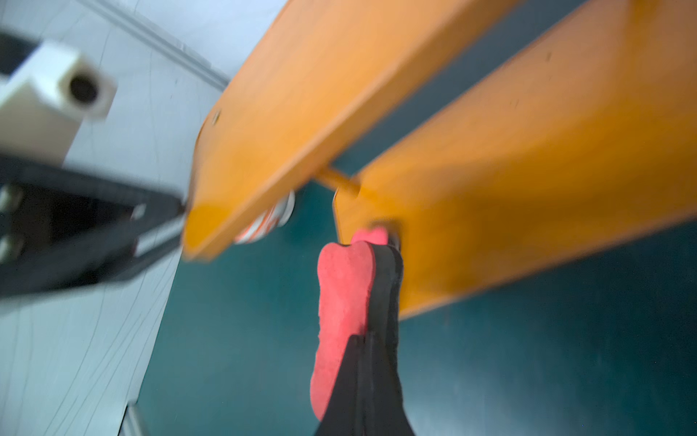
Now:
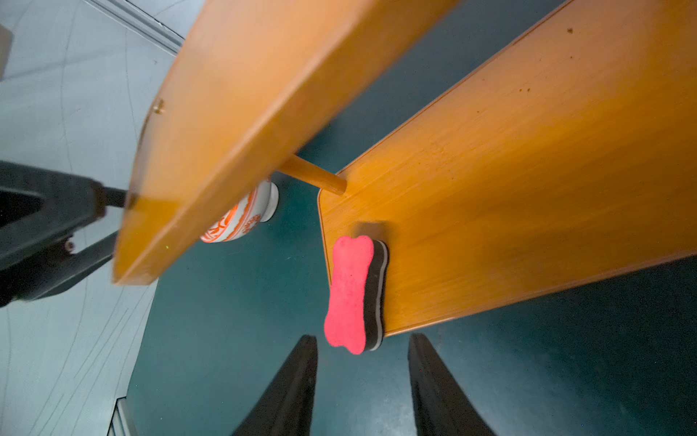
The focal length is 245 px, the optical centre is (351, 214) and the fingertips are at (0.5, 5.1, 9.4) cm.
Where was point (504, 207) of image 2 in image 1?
[497, 203]
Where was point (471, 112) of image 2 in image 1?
[469, 123]
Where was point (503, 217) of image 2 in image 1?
[497, 209]
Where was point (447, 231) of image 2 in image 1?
[449, 224]
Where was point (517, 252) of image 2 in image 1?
[509, 238]
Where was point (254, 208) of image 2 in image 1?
[274, 212]
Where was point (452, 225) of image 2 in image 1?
[453, 219]
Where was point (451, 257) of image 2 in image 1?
[453, 245]
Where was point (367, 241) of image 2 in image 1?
[381, 235]
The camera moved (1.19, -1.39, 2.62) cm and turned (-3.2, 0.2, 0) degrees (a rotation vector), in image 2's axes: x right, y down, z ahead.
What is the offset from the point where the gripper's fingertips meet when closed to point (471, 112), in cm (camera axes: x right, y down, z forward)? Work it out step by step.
Match in image 1: (469, 123)
Lens distortion: small
Corrected for the turn = (469, 123) rotated by (3.2, -0.2, 0) degrees = (471, 107)
Parallax in y = 107 - 112 = -5 px, too small to triangulate
Estimated depth ≈ 17.0 cm
Right of the camera ≈ 8.4 cm
Down from the camera ≈ -6.6 cm
Offset = (right, down, depth) - fingertips = (8.4, -6.6, 17.0) - (0.5, 5.1, 9.4) = (7.9, -11.7, 7.6) cm
Between the fingers? no
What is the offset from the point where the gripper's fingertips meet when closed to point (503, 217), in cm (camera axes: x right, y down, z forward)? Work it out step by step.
Match in image 1: (497, 209)
Lens distortion: small
Corrected for the turn = (497, 209) rotated by (3.2, -0.2, 0) degrees = (496, 195)
Parallax in y = 195 - 217 = -22 px
Pixels from centre = 195 - 214 = -19 px
Depth = (focal length · move down - pixels from centre · move ahead) / parallax = (245 · (-1.39) - (-19) · 2.62) / (-22) = (-340.55 - (-49.78)) / (-22) = -290.77 / (-22) = 13.2 cm
Right of the camera = (x - centre x) · depth / focal length = (503 - 351) · 13.2 / 245 = 8.2 cm
Down from the camera = (y - centre y) · depth / focal length = (217 - 214) · 13.2 / 245 = 0.2 cm
Offset = (right, down, depth) - fingertips = (8.2, 0.2, 13.2) - (0.5, 5.1, 9.4) = (7.7, -4.9, 3.8) cm
Between the fingers? no
